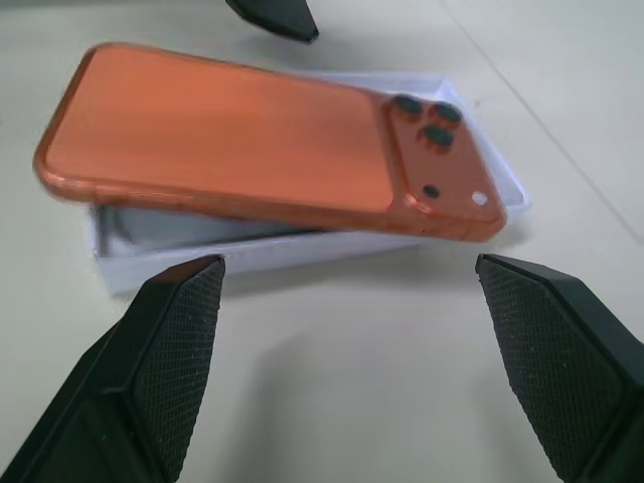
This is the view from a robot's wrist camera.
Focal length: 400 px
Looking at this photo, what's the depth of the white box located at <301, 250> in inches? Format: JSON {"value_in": 6}
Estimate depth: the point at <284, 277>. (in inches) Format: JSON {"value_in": 6}
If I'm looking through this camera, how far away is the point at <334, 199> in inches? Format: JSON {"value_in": 5}
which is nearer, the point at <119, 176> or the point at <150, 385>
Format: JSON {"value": "point at <150, 385>"}
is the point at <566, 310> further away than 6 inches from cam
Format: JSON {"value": false}
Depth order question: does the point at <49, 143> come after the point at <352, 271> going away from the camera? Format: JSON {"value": false}
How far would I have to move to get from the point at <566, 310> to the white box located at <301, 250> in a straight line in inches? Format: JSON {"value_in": 4}
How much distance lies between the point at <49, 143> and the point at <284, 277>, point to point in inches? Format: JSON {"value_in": 3}
